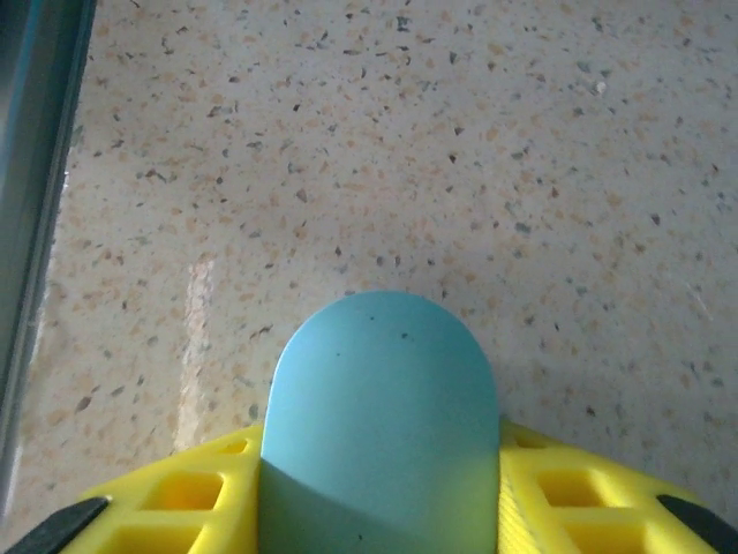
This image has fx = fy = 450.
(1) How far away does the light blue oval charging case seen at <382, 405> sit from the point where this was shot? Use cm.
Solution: 7.6 cm
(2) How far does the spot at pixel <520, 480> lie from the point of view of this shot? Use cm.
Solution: 6.7 cm
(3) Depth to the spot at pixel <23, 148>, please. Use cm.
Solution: 11.7 cm
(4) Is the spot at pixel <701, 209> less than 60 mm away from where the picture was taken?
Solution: No
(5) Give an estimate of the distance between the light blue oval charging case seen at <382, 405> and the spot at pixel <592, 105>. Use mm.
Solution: 103 mm
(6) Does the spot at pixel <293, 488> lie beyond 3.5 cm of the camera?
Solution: Yes
